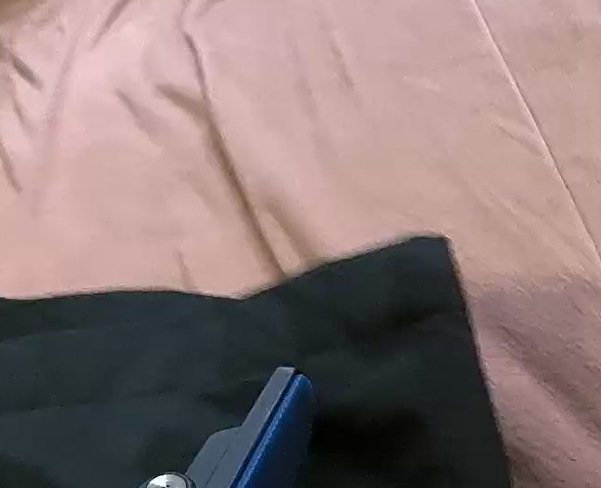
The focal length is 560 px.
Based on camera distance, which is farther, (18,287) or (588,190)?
(18,287)

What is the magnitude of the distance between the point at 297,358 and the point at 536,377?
0.248ft

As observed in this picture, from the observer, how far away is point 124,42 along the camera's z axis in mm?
360

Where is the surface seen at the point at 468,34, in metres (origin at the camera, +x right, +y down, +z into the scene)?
(0.076, -0.100, 0.242)

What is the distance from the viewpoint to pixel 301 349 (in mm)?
173

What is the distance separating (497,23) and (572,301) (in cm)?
14.5

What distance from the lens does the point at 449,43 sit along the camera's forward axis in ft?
0.800

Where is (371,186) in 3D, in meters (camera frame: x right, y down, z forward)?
(0.028, -0.023, 0.220)

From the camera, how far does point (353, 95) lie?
0.248 meters

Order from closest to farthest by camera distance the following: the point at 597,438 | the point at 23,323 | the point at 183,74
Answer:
the point at 597,438 → the point at 23,323 → the point at 183,74

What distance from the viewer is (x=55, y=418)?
0.591ft

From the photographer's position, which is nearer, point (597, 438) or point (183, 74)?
point (597, 438)

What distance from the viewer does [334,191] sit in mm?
225

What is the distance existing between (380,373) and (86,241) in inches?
7.23

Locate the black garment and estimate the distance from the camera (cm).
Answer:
[163,388], 17.9 cm

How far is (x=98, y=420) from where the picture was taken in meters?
0.176

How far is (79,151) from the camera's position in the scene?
0.315 metres

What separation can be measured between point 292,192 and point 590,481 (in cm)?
15.9

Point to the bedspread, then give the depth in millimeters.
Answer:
(544, 45), 223 millimeters
